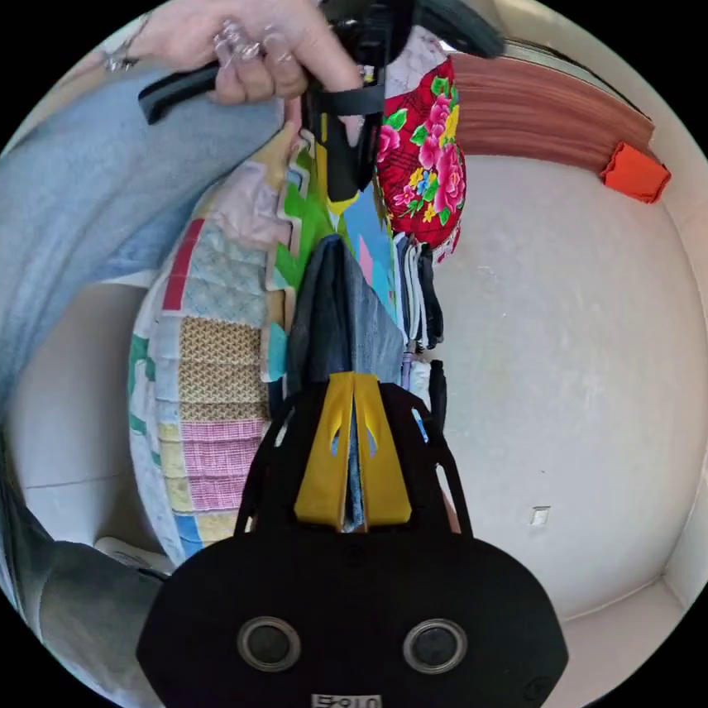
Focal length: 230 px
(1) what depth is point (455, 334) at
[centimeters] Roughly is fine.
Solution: 133 centimeters
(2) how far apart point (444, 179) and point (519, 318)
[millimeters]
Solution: 901 millimeters
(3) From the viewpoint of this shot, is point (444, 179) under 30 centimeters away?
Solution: no
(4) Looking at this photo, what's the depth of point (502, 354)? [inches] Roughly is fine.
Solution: 48 inches
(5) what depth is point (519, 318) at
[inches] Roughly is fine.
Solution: 47 inches
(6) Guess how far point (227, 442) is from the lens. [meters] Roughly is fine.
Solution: 0.18 meters
